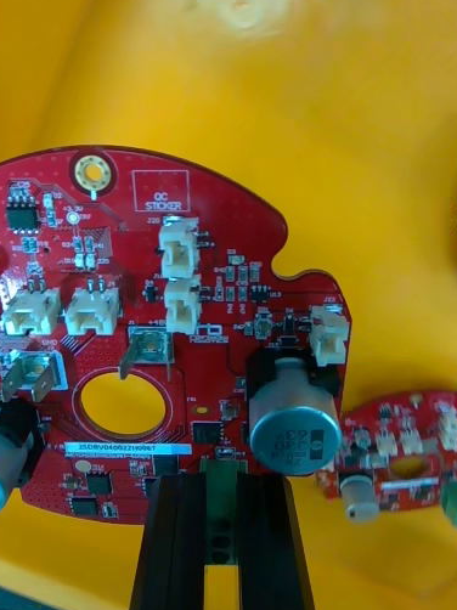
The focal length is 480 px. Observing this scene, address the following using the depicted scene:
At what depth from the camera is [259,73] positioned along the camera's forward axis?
0.165 m

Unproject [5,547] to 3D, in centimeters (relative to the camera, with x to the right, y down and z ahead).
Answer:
(-9.3, 10.0, 20.5)

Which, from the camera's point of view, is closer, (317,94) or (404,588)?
(317,94)

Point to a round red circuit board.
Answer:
(151,322)

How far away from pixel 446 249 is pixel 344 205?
47mm

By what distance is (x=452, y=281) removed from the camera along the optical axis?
20.0 centimetres

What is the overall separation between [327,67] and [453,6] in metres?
0.046

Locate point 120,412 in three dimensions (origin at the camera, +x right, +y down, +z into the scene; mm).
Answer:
(-52, 52, 236)

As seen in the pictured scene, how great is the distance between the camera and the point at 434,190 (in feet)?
0.599

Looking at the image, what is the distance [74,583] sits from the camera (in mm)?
208

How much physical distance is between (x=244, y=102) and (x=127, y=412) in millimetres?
153

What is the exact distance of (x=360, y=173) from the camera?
0.593ft

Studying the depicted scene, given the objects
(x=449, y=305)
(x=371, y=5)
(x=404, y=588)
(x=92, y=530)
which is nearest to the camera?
(x=371, y=5)

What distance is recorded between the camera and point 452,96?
6.57 inches

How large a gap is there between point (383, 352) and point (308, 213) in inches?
2.96

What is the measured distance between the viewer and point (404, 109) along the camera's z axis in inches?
6.66

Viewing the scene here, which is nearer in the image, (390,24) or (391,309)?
(390,24)

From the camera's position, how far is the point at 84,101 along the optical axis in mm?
171
